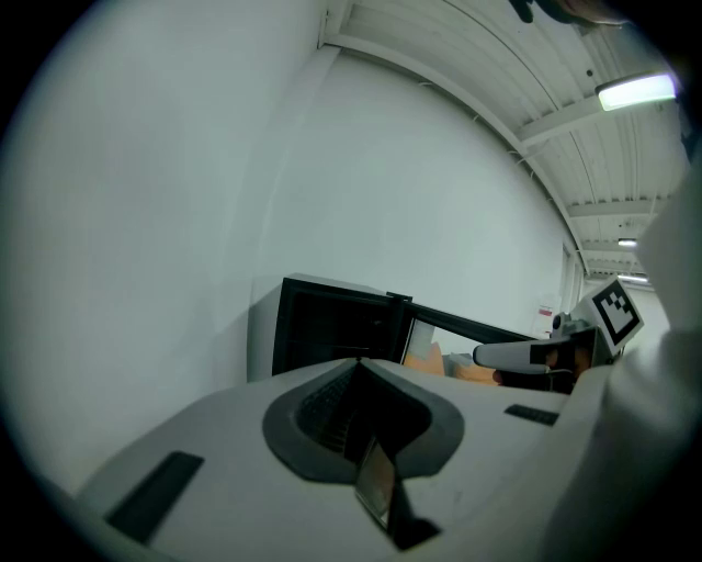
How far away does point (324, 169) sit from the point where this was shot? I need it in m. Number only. 0.752
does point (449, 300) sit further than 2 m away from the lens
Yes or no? no
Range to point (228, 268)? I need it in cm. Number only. 62.8
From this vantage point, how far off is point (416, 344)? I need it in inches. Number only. 18.2
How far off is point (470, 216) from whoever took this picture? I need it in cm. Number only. 100.7
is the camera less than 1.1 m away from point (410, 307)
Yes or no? yes
